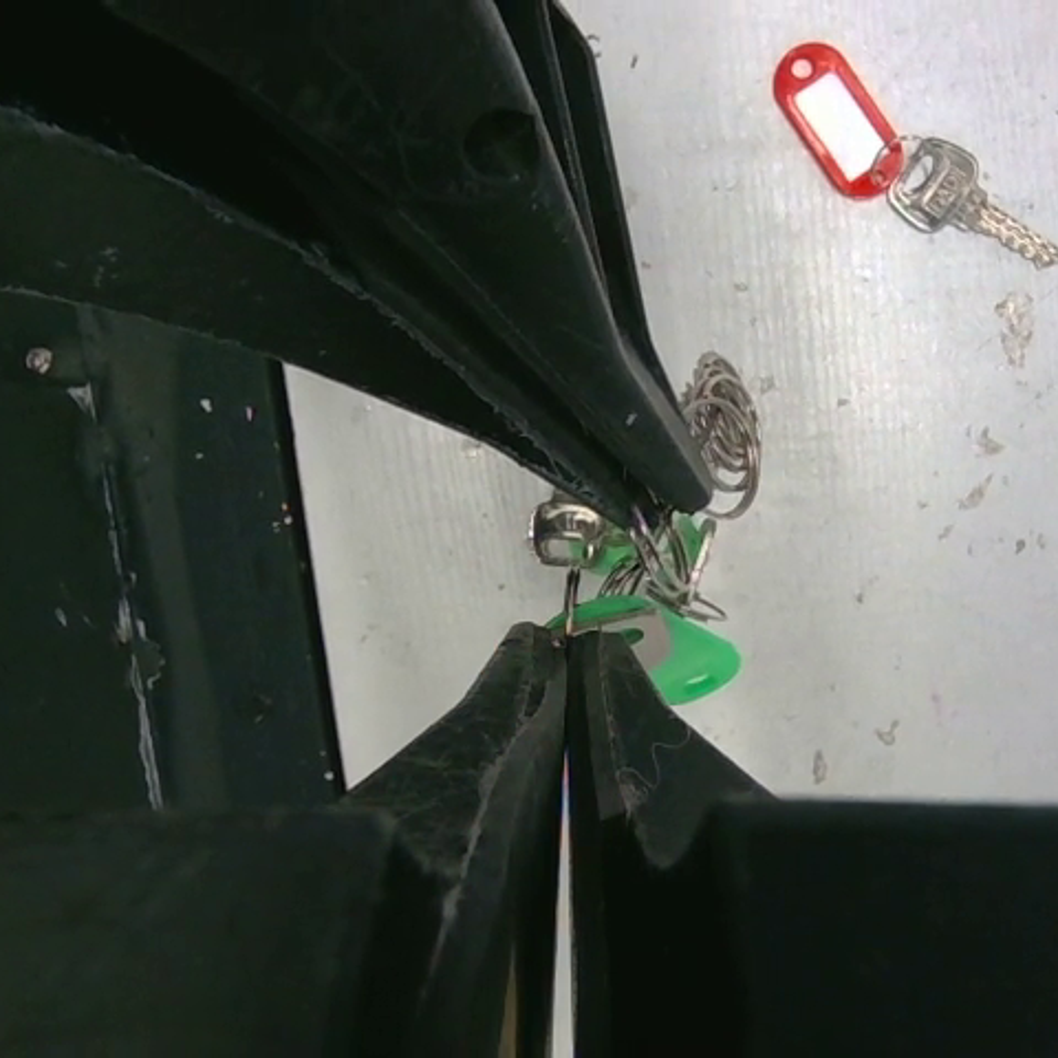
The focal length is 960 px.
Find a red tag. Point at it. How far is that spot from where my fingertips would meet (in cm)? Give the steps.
Where the fingertips would meet: at (564, 644), depth: about 14.9 cm
Red tag: at (827, 104), depth: about 27.9 cm
Forward = object depth - fingertip depth = 27.9 - 14.9 = 13.0 cm
Right of the fingertips: about 7.5 cm
Down from the fingertips: about -14.2 cm
Straight-line distance = sqrt(forward^2 + right^2 + down^2) = sqrt(13.0^2 + 7.5^2 + (-14.2)^2) = 20.7 cm
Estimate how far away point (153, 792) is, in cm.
32.9
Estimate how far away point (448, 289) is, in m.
0.114
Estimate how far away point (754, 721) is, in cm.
30.6
